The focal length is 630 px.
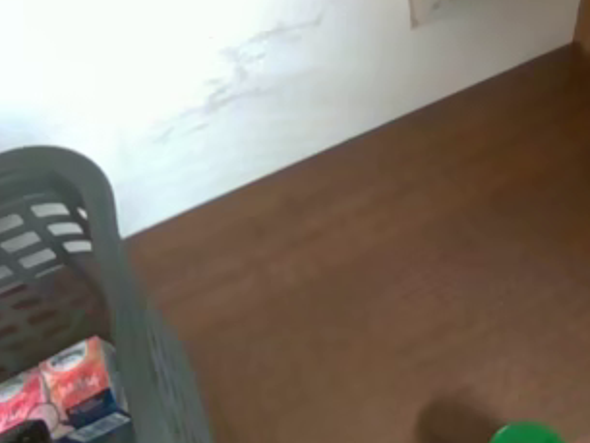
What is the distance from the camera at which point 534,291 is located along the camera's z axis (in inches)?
24.07

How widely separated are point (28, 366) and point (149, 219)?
204 millimetres

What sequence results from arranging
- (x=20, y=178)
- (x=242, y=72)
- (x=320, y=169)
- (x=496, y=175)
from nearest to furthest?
(x=20, y=178) → (x=242, y=72) → (x=496, y=175) → (x=320, y=169)

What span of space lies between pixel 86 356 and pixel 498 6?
1.820ft

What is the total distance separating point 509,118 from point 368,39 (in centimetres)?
20.8

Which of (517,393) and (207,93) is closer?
(517,393)

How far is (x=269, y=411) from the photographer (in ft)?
2.003

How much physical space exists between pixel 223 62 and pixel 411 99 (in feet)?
0.812

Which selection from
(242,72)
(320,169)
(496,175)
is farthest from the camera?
(320,169)

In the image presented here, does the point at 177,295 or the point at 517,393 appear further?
the point at 177,295

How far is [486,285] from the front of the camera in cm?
62.6

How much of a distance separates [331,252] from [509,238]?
0.632ft

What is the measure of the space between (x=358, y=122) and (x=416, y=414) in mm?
345

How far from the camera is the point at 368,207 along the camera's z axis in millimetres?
707

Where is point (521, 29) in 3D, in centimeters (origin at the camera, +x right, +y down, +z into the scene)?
(27.2, -23.1, 72.3)

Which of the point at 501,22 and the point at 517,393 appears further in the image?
the point at 501,22

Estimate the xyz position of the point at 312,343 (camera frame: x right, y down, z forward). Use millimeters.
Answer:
(20, 123, 638)

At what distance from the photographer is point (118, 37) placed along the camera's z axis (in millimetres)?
555

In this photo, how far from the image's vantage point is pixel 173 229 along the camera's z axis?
0.749 metres

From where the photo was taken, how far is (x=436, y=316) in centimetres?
62.2

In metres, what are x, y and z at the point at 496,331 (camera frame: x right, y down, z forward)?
(0.199, 0.109, 0.599)

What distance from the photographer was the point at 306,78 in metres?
0.665

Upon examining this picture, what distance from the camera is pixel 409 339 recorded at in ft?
2.018
